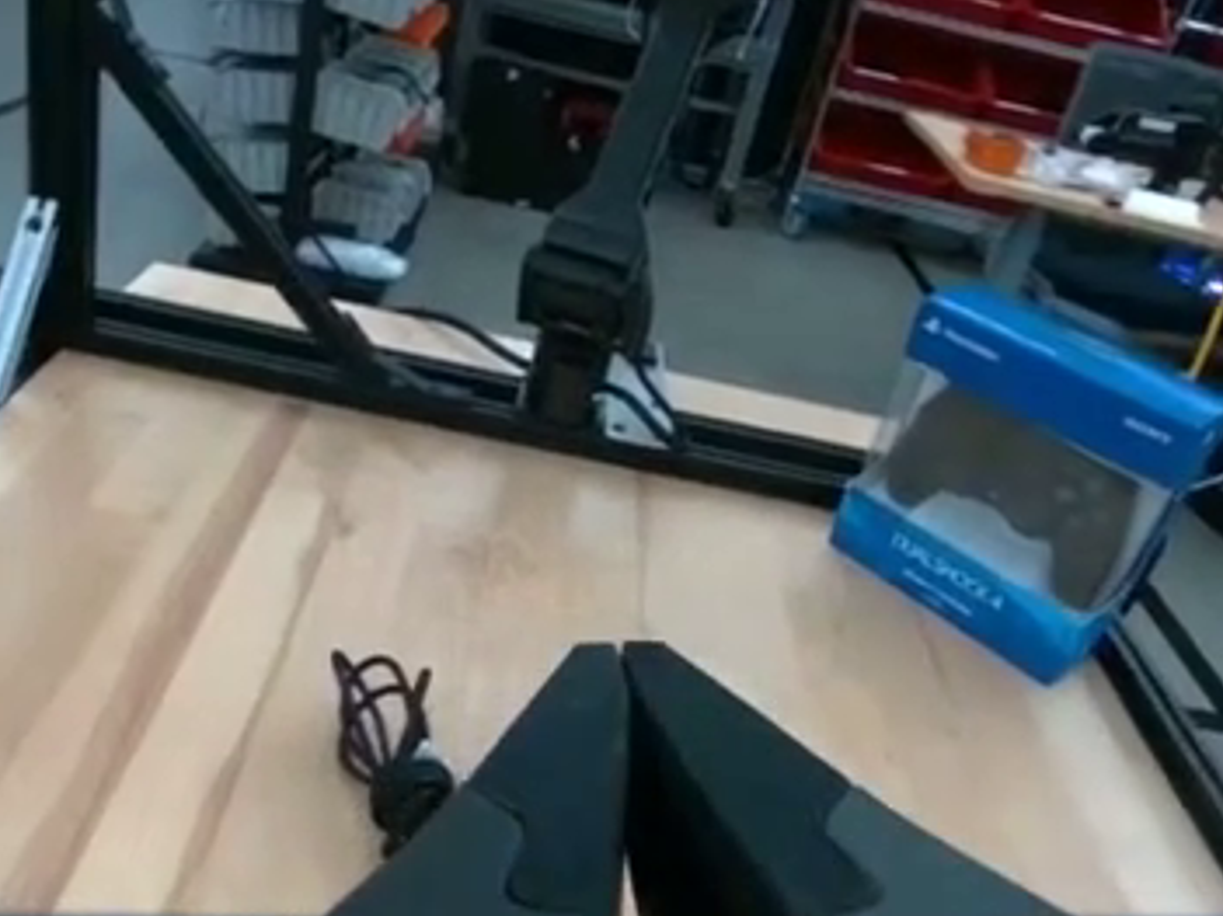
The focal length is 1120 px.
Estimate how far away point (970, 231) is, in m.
4.322
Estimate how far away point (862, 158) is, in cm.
427.5
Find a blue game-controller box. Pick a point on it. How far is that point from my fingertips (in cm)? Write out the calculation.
Where the fingertips would meet: pixel (604, 681), depth ≈ 10.9 cm
Blue game-controller box: pixel (1043, 447), depth ≈ 65.1 cm
Forward = object depth − fingertip depth = 65.1 − 10.9 = 54.2 cm
Right of the fingertips ≈ 31.0 cm
Down from the fingertips ≈ -4.4 cm
Straight-line distance = √(forward² + right² + down²) = √(54.2² + 31.0² + (-4.4)²) = 62.6 cm
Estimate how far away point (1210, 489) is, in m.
2.852
